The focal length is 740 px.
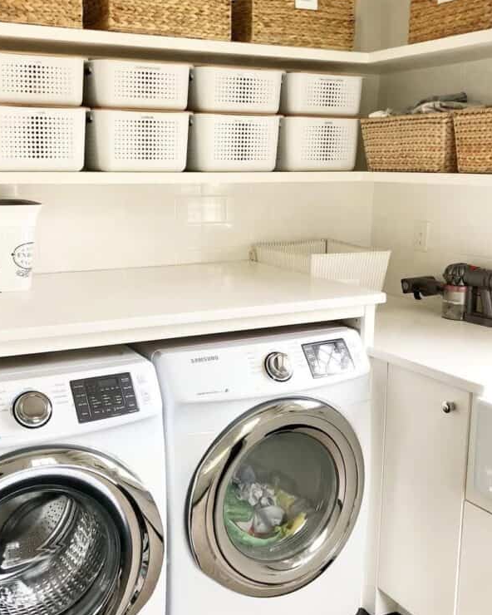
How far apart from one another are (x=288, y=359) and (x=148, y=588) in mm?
697

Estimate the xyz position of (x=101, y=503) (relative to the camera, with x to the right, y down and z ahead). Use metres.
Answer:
(-0.35, 0.47, 1.79)

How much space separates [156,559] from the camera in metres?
1.90

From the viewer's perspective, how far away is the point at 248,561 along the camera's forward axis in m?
2.06

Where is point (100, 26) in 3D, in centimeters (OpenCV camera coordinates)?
(-43, -84, 218)

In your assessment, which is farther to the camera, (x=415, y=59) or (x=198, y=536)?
(x=415, y=59)

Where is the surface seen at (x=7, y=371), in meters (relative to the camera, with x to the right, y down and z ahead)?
(-0.57, 0.15, 1.77)

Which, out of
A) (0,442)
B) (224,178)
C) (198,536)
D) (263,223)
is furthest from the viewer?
(263,223)

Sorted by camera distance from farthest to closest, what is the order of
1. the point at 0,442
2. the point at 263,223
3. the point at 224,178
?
the point at 263,223, the point at 224,178, the point at 0,442

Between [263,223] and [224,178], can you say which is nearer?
[224,178]

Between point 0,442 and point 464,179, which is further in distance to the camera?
point 464,179

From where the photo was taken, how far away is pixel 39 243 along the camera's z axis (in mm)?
2456

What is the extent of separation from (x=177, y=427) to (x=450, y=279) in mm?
1173

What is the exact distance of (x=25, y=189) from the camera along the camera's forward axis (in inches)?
94.5

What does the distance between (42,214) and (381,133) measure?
1172mm

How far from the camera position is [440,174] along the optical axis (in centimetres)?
231

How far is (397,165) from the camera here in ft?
8.13

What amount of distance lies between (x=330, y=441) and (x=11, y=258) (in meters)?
1.05

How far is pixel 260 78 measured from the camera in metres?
2.38

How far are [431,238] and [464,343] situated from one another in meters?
0.66

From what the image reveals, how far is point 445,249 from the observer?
2.78 m

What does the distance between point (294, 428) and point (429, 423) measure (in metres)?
0.37

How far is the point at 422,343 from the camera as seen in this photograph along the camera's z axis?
89.6 inches
